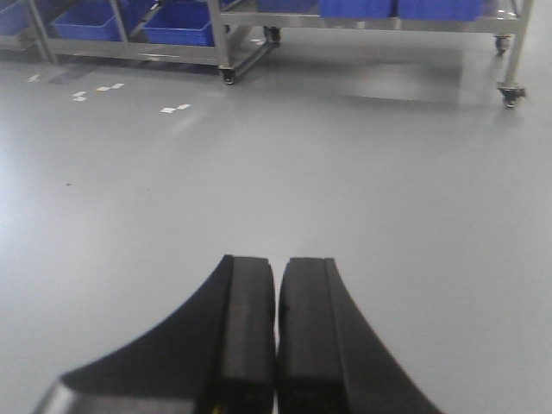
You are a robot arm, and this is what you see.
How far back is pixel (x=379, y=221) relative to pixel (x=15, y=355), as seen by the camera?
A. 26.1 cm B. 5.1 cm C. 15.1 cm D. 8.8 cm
A
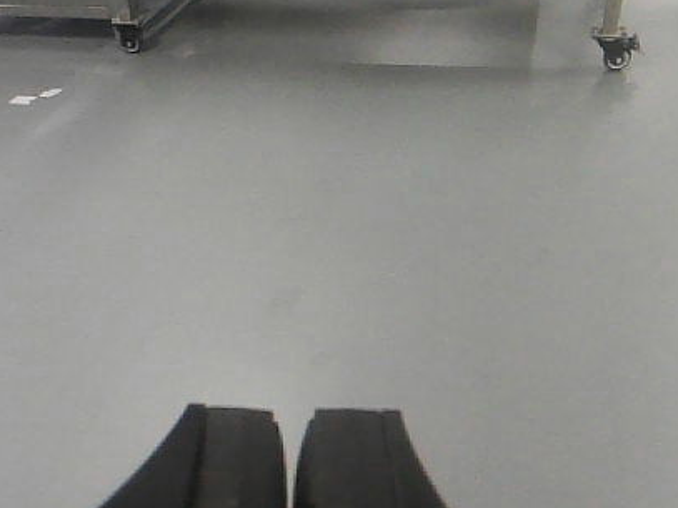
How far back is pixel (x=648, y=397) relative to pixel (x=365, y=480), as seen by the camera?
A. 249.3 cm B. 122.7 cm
B
